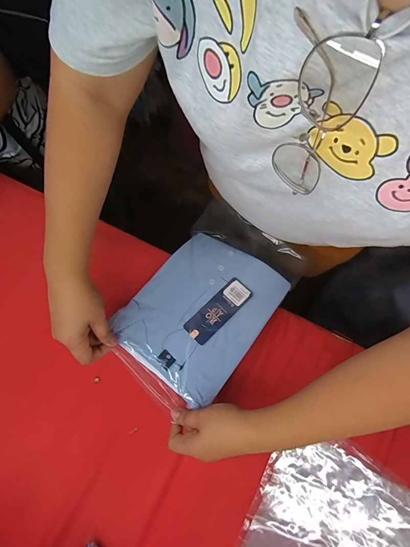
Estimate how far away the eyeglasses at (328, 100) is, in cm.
21.6
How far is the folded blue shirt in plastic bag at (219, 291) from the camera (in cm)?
51.6
